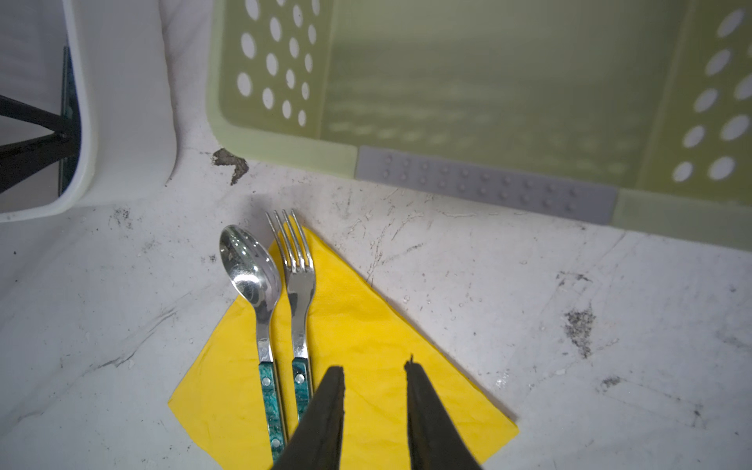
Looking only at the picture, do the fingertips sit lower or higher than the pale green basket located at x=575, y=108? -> lower
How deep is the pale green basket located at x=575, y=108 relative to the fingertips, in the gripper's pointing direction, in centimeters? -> 9.4 centimeters
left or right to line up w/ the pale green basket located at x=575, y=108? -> right
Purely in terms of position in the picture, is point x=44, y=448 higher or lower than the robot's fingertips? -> lower
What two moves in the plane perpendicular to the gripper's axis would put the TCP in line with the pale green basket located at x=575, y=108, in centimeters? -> right 11.4 centimeters, then up 7.7 centimeters
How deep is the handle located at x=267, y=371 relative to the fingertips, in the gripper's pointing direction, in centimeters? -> 6.9 centimeters
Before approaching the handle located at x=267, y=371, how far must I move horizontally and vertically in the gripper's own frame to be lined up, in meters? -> left 0.075 meters, then down 0.089 meters
